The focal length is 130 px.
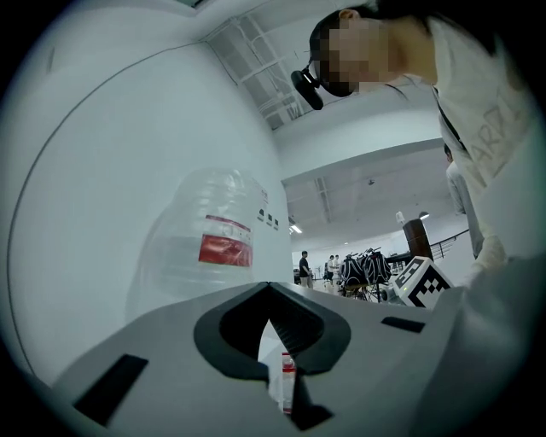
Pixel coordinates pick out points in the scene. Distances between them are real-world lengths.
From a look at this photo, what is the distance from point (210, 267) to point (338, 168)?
6.309 ft

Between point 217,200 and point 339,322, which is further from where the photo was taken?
point 217,200

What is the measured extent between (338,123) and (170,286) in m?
2.51

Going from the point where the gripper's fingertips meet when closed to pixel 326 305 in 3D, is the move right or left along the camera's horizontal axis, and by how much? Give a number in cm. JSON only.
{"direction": "right", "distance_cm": 2.4}

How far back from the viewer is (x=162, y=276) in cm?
22.4

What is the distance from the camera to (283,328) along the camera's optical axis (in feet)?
0.26

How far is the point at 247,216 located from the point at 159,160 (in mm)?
390

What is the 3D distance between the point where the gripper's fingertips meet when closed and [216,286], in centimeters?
18.3

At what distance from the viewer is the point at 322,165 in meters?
1.62

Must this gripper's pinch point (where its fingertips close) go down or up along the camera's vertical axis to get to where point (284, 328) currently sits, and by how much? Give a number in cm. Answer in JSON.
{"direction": "down", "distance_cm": 2.9}

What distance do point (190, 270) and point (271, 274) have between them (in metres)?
0.79

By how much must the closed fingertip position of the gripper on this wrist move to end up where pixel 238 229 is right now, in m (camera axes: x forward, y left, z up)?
(0.190, 0.085, 0.027)

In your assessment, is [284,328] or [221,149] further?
[221,149]

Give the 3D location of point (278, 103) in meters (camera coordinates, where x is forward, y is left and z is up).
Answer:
(1.835, -0.136, 2.030)

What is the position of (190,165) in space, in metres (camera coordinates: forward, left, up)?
(0.474, 0.341, 0.226)

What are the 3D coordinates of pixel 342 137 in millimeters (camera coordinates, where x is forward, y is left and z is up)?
(1541, -1034, 1160)

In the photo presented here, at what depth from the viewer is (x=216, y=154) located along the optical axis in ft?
2.06

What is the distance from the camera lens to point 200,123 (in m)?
0.53

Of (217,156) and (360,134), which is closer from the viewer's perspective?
(217,156)

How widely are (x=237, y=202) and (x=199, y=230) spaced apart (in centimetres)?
11.9

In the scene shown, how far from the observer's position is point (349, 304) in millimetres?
60

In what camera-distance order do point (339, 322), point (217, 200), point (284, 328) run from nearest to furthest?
point (339, 322)
point (284, 328)
point (217, 200)

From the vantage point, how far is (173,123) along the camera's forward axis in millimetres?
398

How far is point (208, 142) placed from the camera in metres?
0.58

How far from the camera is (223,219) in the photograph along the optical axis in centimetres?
27.4

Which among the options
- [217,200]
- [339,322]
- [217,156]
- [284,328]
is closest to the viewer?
[339,322]

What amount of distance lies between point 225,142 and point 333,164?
55.60 inches
